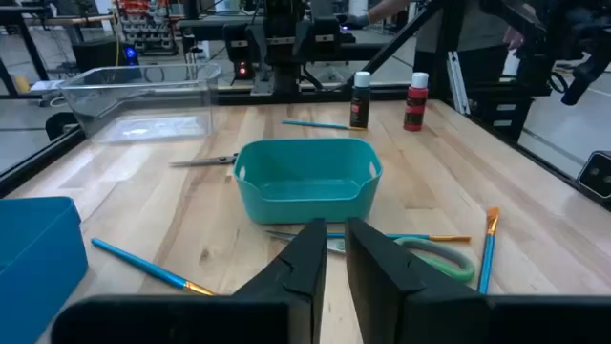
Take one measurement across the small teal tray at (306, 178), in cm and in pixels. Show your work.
True span ≈ 13.8 cm
Edge pixels: (237, 181), (378, 181)
Span in pixels = 378 - 237 = 141 px
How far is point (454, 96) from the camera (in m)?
0.672
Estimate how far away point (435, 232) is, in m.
0.322
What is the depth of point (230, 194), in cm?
38.9
